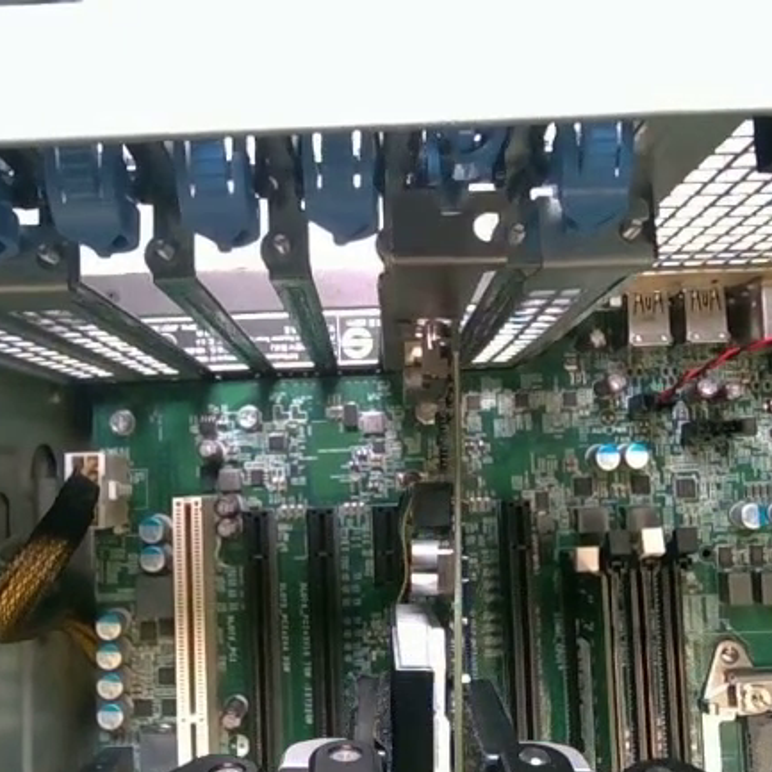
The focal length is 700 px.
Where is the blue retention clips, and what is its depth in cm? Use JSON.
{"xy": [213, 188], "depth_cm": 10.8}
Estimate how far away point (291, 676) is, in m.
0.223
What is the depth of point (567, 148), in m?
0.108
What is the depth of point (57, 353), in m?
0.176
